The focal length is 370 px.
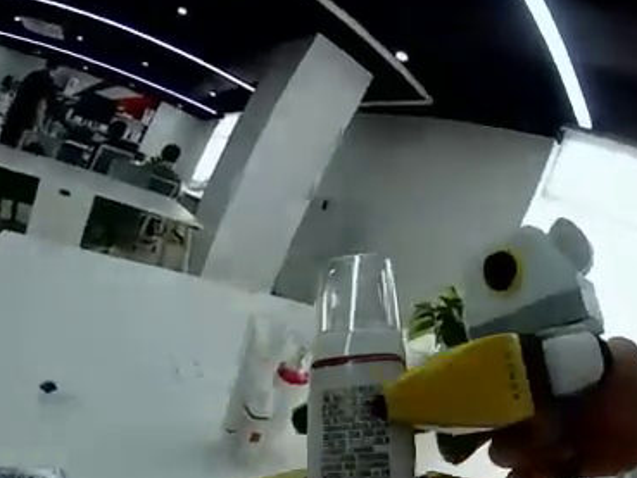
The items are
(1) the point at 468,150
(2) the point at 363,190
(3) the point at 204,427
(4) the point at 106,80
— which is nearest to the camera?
(3) the point at 204,427

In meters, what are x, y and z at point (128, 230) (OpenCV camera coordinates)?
(-1.795, -0.150, 3.135)

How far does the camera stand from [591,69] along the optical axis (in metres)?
1.739

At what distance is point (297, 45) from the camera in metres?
2.829

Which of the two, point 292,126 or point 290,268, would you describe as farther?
point 290,268

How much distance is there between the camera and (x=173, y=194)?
3533mm

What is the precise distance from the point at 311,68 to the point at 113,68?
419.9 centimetres

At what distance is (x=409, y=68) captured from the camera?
2.972 metres

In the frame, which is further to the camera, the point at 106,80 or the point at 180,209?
the point at 106,80

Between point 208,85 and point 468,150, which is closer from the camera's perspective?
point 468,150

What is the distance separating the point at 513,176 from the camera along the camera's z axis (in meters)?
2.585

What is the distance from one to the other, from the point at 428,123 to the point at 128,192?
2.705 meters

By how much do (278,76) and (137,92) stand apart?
4013 millimetres

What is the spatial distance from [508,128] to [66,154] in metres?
4.773

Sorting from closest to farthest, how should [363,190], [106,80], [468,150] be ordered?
[468,150], [363,190], [106,80]

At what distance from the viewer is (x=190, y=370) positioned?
56.9 centimetres

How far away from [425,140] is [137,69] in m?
4.792

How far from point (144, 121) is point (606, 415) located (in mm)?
6791

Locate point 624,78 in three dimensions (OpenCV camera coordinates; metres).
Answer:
(1.897, -1.191, 1.591)

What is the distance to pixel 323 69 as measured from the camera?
277.7cm

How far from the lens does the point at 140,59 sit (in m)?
4.932

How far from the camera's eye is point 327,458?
79 mm

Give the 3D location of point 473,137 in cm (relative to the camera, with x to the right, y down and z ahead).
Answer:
(132.9, -94.8, 294.3)
